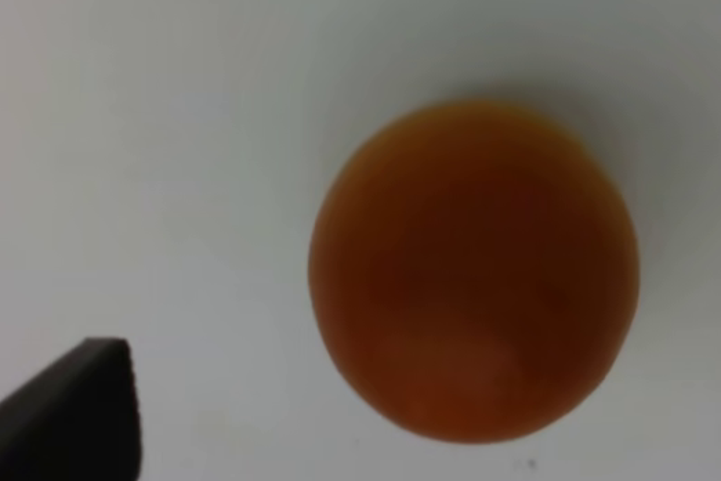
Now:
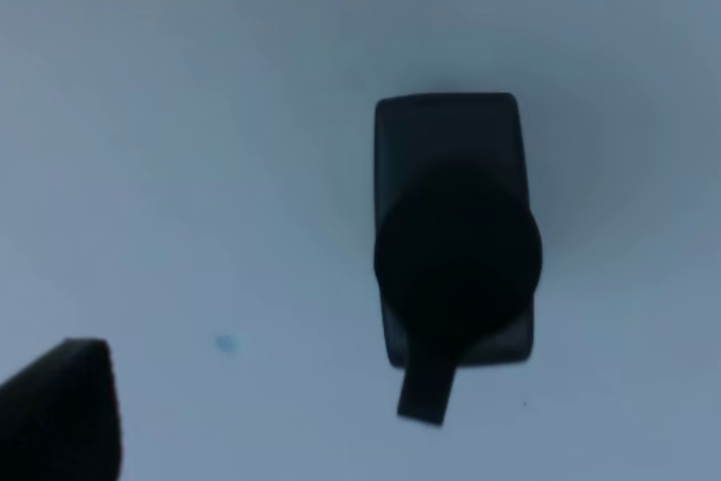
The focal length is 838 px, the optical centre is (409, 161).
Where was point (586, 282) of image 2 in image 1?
out of view
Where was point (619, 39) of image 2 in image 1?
out of view
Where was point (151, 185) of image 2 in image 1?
out of view
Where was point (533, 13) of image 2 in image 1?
out of view
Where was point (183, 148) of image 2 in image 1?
out of view
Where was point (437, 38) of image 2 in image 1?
out of view
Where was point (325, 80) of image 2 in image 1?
out of view
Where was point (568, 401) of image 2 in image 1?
out of view
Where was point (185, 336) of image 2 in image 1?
out of view
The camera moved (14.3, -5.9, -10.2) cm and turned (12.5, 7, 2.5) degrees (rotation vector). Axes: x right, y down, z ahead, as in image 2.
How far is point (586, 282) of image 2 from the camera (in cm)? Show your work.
In image 1: out of view, so can't triangulate
Estimated depth ≈ 31.6 cm
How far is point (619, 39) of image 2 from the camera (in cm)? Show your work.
In image 1: out of view, so can't triangulate
Estimated depth ≈ 32.1 cm
